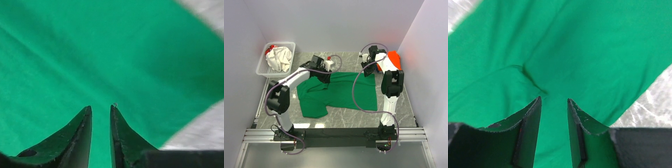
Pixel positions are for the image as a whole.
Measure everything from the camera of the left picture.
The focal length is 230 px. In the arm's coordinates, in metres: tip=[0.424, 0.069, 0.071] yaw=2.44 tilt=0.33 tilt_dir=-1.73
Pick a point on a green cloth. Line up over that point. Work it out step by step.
Green cloth: at (35, 33)
Spot straight below the gripper: (114, 67)
Gap right in the image ≈ -0.067 m
Gap up in the image ≈ 0.027 m
Image right, in the arm's axes = (cos(yaw), sin(yaw)) = (cos(2.44), sin(2.44)) = (-0.764, 0.645)
Image up, in the arm's axes = (-sin(yaw), cos(yaw)) = (-0.645, -0.764)
Move = gap right · image right + gap up · image up = -0.067 · (-0.764, 0.645) + 0.027 · (-0.645, -0.764) = (0.034, -0.064) m
New position = tip + move = (0.424, 0.069) + (0.034, -0.064) = (0.458, 0.005) m
Distance to move = √(0.034² + (-0.064)²) = 0.072 m
Lined up already (within 0.02 m)? 0.072 ≥ 0.02, so no
